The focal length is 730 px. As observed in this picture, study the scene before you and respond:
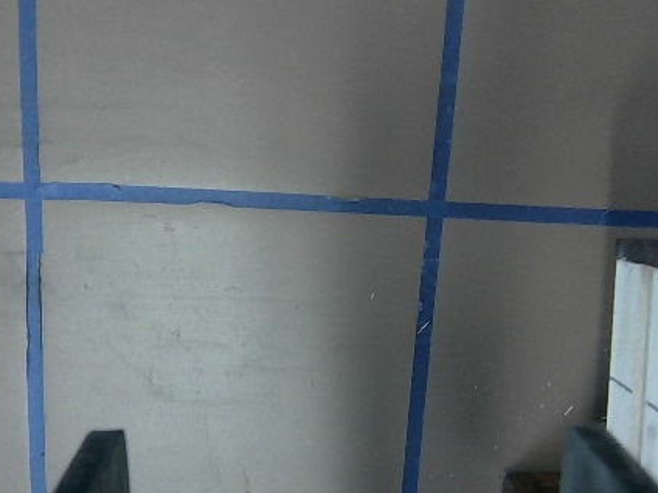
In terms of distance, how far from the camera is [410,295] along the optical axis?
442mm

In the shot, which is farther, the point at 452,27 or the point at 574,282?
the point at 574,282

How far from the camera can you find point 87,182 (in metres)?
0.423

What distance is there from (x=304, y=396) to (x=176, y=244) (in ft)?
0.405

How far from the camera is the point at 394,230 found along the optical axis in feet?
1.423

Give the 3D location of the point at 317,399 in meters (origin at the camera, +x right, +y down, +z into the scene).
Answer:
(-0.007, 0.096, 0.452)

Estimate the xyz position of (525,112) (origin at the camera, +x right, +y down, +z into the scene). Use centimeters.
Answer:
(11.2, -7.7, 42.3)

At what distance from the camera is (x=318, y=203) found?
0.429m

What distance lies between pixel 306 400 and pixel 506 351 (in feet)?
0.416

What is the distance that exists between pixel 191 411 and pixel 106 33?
9.16 inches

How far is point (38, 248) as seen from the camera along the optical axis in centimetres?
43.0

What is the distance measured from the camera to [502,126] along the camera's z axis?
424 millimetres

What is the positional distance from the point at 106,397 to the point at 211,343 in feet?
0.251

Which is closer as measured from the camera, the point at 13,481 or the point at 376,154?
the point at 376,154

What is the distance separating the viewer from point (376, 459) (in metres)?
0.461

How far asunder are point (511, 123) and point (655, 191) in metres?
0.095

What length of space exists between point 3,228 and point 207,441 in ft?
0.594

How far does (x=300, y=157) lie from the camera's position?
42.4 centimetres

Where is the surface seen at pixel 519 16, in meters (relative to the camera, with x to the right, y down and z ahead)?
(0.106, -0.129, 0.413)

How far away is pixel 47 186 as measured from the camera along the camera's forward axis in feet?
1.388

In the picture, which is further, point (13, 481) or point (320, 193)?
point (13, 481)
